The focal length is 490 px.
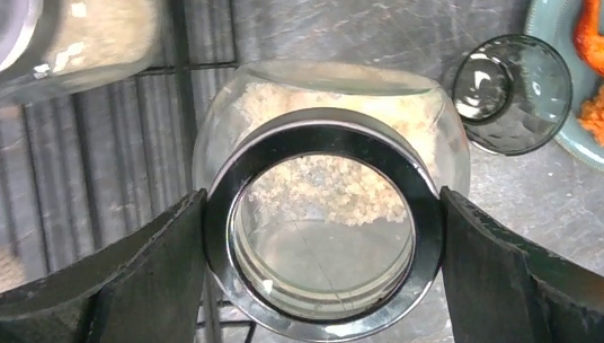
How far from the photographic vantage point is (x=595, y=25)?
0.362 m

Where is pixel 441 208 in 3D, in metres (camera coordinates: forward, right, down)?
(0.133, 0.039, 0.010)

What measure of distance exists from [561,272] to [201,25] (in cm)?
37.9

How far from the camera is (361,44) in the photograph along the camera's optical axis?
0.405m

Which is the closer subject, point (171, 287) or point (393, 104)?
point (171, 287)

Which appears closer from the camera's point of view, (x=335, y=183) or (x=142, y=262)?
(x=142, y=262)

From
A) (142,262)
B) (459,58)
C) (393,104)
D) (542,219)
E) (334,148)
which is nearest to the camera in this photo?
(142,262)

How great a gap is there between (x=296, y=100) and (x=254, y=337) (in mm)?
368

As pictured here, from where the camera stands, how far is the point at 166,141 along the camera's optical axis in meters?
0.436

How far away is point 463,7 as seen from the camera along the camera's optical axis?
39.1 centimetres

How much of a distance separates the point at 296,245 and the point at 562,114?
0.256 m

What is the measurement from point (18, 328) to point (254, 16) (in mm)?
382

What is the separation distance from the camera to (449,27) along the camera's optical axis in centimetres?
39.6

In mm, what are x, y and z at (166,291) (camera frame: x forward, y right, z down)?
(100, -27, 24)

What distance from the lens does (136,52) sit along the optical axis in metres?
0.253

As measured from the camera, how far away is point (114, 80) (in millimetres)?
247

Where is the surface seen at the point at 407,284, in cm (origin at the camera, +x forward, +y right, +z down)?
(14.0, 3.0, 3.2)

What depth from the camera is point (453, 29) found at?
39.6 centimetres

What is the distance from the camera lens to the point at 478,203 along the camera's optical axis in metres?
0.429

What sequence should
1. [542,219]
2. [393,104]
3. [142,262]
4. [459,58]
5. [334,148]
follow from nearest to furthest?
[142,262], [334,148], [393,104], [459,58], [542,219]

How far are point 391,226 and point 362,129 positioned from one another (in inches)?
1.23

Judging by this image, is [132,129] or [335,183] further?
[132,129]

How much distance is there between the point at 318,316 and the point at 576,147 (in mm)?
339
